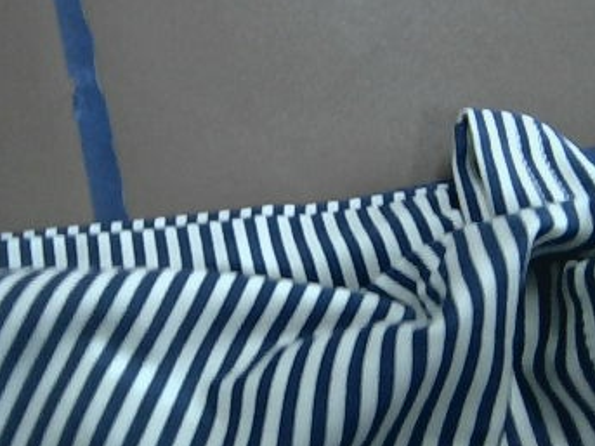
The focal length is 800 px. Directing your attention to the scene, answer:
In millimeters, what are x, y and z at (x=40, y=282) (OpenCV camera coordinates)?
(-66, 15, 204)

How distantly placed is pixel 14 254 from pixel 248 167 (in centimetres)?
7.2

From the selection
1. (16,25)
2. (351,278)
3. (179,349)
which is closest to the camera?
(179,349)

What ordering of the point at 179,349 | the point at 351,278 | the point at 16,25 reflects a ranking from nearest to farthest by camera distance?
the point at 179,349 < the point at 351,278 < the point at 16,25

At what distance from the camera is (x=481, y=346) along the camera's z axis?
0.202m

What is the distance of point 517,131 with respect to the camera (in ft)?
0.766

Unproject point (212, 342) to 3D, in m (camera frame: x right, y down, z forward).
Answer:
(-0.022, 0.030, 0.207)

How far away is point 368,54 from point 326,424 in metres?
0.112

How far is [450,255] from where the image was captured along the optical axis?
21.3 cm

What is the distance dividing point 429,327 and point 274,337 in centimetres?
3.8

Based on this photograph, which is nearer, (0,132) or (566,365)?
(566,365)

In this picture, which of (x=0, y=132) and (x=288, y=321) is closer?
(x=288, y=321)

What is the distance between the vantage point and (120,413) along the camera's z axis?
18.8 centimetres

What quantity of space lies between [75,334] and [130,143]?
6.6 cm

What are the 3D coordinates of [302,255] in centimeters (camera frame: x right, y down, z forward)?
(0.1, 0.9, 22.4)

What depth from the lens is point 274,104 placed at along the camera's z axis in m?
0.241

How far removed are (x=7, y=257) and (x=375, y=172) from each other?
108 millimetres

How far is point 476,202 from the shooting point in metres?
0.229

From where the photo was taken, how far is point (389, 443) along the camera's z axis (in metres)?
0.205

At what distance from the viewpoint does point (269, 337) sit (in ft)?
0.688

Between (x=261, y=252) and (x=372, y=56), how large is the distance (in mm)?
72

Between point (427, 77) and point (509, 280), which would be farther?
point (427, 77)

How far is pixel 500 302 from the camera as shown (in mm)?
204
